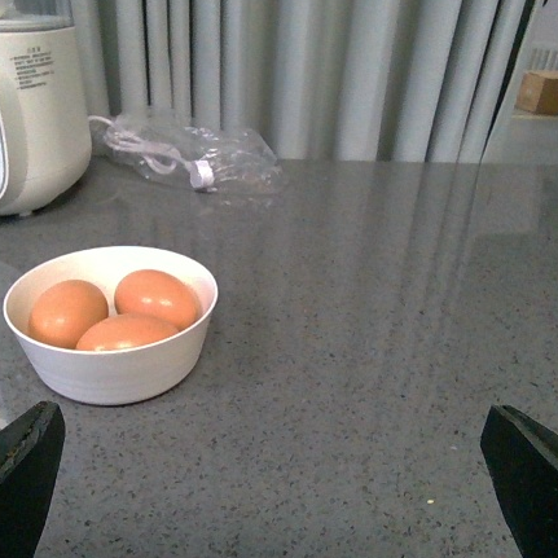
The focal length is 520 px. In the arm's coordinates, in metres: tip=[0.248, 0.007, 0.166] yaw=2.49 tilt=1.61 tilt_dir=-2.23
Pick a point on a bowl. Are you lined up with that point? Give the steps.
Bowl: pixel (115, 377)
Going straight down, the gripper lands: below the picture
Offset right in the picture: about -0.062 m
Offset up in the picture: about 0.131 m
Picture right, in the arm's axes = (cos(yaw), sin(yaw)) = (cos(2.49), sin(2.49)) = (-0.795, 0.606)
Picture up, in the arm's axes = (-sin(yaw), cos(yaw)) = (-0.606, -0.795)
Move = offset right * picture right + offset up * picture up = -0.062 * (-0.795, 0.606) + 0.131 * (-0.606, -0.795) = (-0.030, -0.142) m
Goal = tip + move = (0.248, 0.007) + (-0.030, -0.142) = (0.218, -0.135) m
Distance to move = sqrt((-0.030)^2 + (-0.142)^2) = 0.145 m
Lined up (within 0.02 m)? 0.145 >= 0.02, so no
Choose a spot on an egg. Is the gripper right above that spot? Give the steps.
Egg: pixel (64, 312)
Going straight down, the gripper lands: below the picture
Offset right in the picture: about -0.098 m
Offset up in the picture: about 0.174 m
Picture right, in the arm's axes = (cos(yaw), sin(yaw)) = (cos(2.49), sin(2.49)) = (-0.795, 0.606)
Picture up, in the arm's axes = (-sin(yaw), cos(yaw)) = (-0.606, -0.795)
Move = offset right * picture right + offset up * picture up = -0.098 * (-0.795, 0.606) + 0.174 * (-0.606, -0.795) = (-0.028, -0.198) m
Goal = tip + move = (0.248, 0.007) + (-0.028, -0.198) = (0.220, -0.191) m
Distance to move = sqrt((-0.028)^2 + (-0.198)^2) = 0.200 m
Lined up (within 0.02 m)? 0.200 >= 0.02, so no
